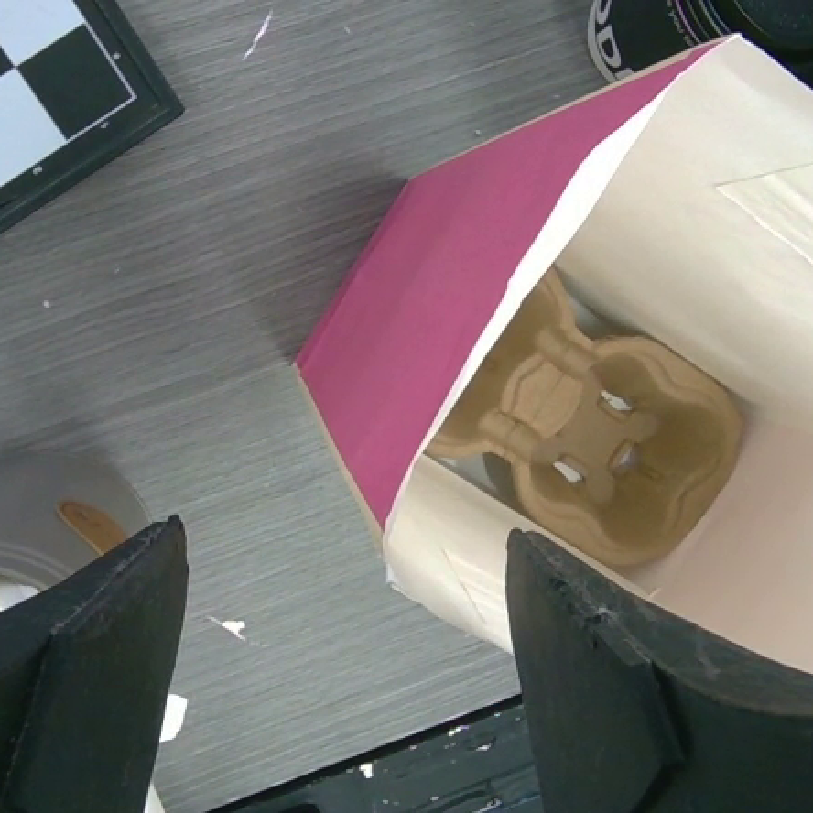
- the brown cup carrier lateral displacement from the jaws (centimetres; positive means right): 13.4
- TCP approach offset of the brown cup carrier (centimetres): 18.6
